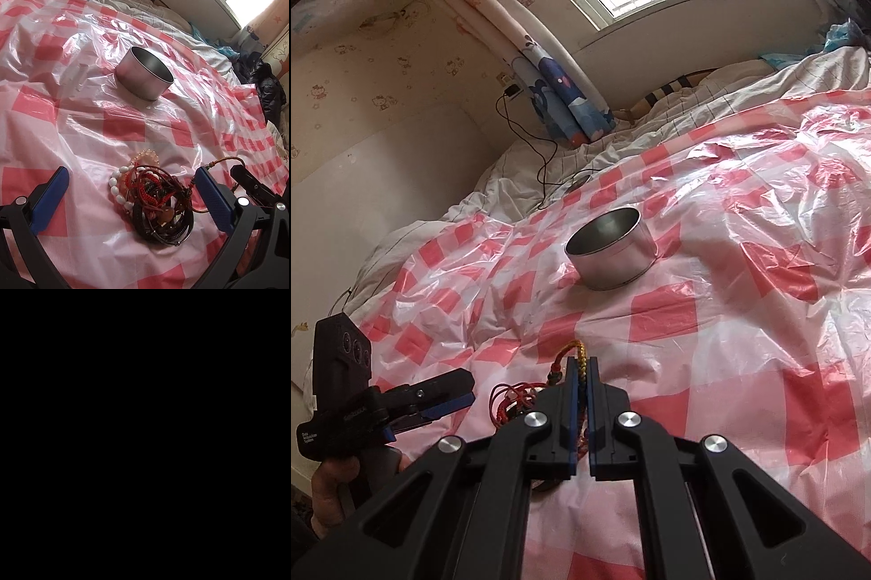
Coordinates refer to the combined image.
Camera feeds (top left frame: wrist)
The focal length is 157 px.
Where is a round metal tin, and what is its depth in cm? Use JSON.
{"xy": [145, 76], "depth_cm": 23.6}
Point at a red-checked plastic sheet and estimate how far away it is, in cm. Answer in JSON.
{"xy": [13, 101], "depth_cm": 12.9}
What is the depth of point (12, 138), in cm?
11.0
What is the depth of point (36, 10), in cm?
23.2
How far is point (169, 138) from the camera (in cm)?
23.1
